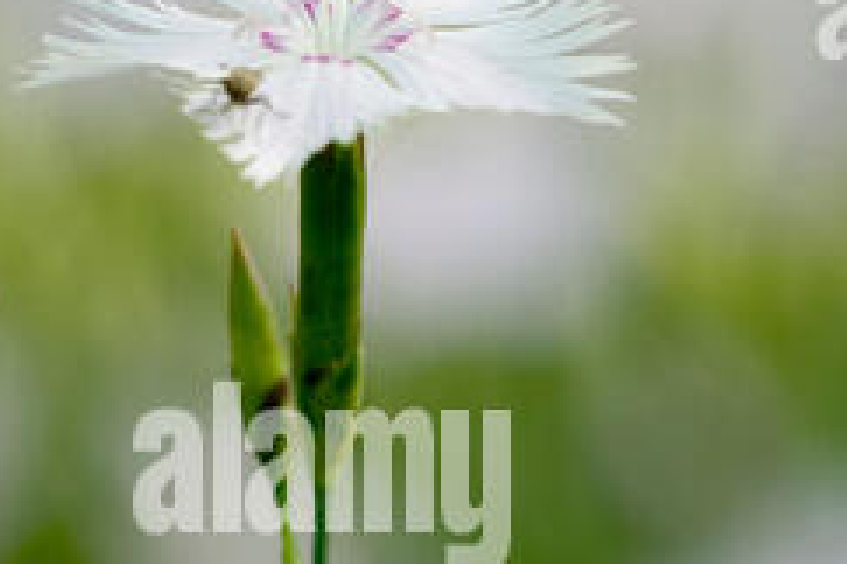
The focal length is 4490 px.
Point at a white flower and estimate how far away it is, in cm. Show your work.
Location: (351, 22)
Edge pixels: (50, 36), (624, 22)
Apparent size = √((624 − 50)² + (36 − 22)²) = 574 px
Physical size ≈ 3.1 cm
Distance from the camera = focal length × physical size ÷ apparent size = 4490 × 3.1 ÷ 574 = 24.2 cm
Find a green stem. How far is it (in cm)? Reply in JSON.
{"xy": [330, 394], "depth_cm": 25.2}
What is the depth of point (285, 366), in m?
0.248
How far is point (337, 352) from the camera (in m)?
0.252
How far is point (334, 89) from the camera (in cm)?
23.3
